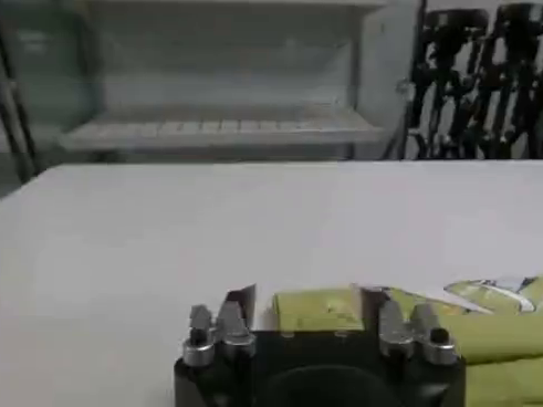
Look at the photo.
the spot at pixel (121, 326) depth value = 11.2 inches
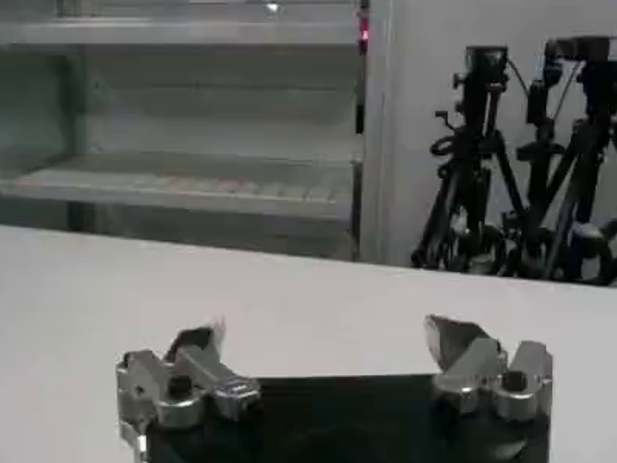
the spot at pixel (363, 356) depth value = 17.6 inches
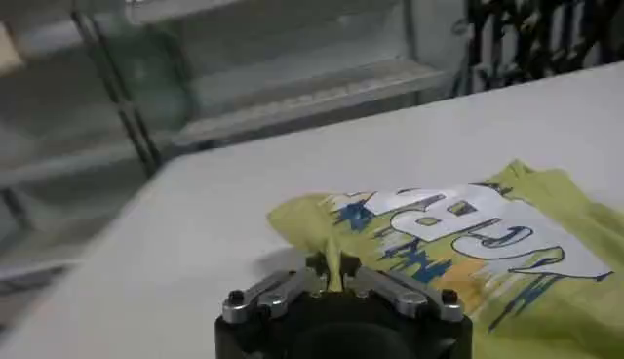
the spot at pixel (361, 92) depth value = 39.7 inches
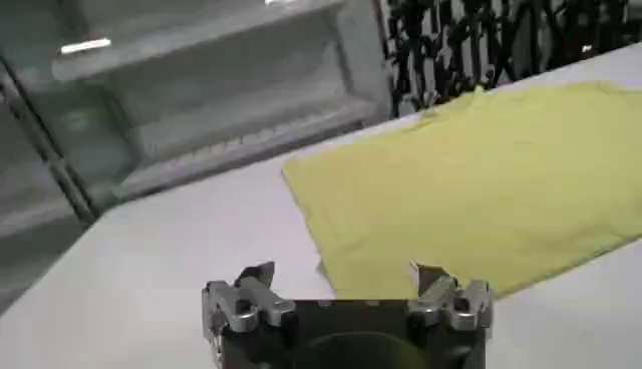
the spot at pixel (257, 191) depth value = 20.7 inches
